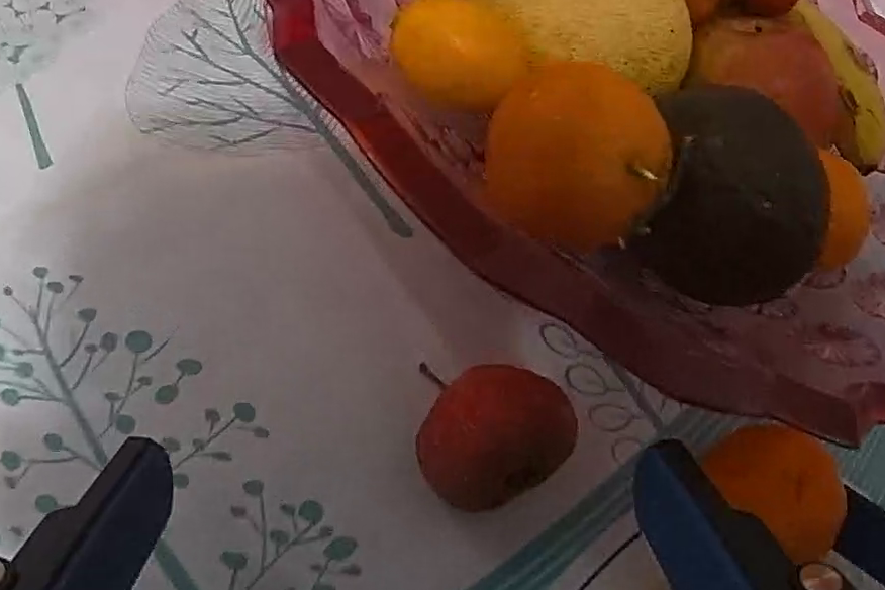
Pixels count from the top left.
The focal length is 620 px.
further back: the small red fruit located at (502,425) or the banana ... The banana
width of the small red fruit located at (502,425) in scene ... 36 mm
3D dist the banana located at (862,138) to the dark avocado located at (739,225) ... 120 mm
